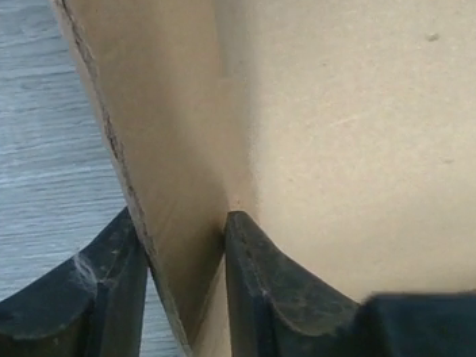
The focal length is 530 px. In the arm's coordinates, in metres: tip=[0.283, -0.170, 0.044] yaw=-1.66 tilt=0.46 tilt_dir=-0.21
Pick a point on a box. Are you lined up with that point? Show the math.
Box: at (342, 34)
Spot straight below the gripper: (181, 212)
Offset right in the image ≈ 0.052 m
Offset up in the image ≈ 0.043 m
Image right, in the arm's axes = (cos(yaw), sin(yaw)) = (cos(-1.66), sin(-1.66)) = (-0.089, -0.996)
Image up, in the arm's axes = (-sin(yaw), cos(yaw)) = (0.996, -0.089)
Move = offset right × image right + offset up × image up = 0.052 × (-0.089, -0.996) + 0.043 × (0.996, -0.089) = (0.038, -0.056) m
New position = tip + move = (0.283, -0.170) + (0.038, -0.056) = (0.321, -0.226) m
Distance to move = √(0.038² + (-0.056)²) = 0.068 m
Lined up (within 0.02 m)? 0.068 ≥ 0.02, so no
